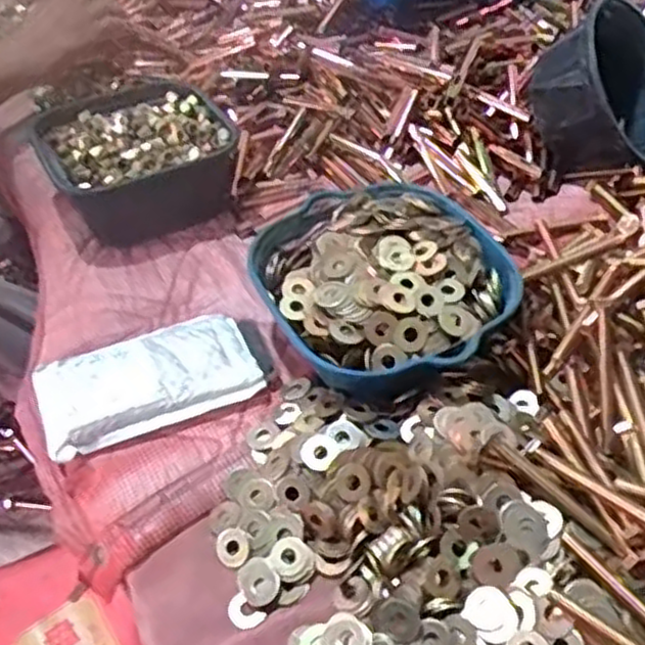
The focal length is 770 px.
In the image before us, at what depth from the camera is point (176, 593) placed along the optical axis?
0.509 m

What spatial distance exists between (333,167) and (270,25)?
197 millimetres

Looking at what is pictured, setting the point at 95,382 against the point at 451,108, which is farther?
the point at 451,108

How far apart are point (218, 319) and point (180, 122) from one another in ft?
0.692

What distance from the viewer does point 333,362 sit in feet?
1.813

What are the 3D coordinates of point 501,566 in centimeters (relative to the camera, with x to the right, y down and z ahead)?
(10.8, 14.7, 46.7)

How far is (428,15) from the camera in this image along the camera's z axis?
904mm

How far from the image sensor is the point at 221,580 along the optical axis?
0.512 m

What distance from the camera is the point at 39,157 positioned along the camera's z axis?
2.454ft

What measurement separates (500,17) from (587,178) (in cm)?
23.4

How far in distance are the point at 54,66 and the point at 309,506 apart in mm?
569

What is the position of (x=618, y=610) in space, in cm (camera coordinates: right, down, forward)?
(16.7, 16.3, 43.7)

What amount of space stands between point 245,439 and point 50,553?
1.896 ft

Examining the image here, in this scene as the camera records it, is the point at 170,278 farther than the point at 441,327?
Yes

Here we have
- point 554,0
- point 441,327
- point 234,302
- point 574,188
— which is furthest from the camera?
point 554,0

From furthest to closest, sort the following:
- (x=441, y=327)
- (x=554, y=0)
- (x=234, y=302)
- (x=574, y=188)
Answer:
(x=554, y=0) > (x=574, y=188) > (x=234, y=302) > (x=441, y=327)

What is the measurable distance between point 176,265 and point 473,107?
0.342 meters

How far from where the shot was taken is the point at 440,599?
465mm

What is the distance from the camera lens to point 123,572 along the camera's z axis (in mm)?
522

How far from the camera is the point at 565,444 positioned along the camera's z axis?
0.501 m

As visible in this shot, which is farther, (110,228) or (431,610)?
(110,228)

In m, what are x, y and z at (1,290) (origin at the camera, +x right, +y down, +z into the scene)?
(-0.335, -0.033, 0.804)

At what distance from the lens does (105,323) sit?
64.5cm
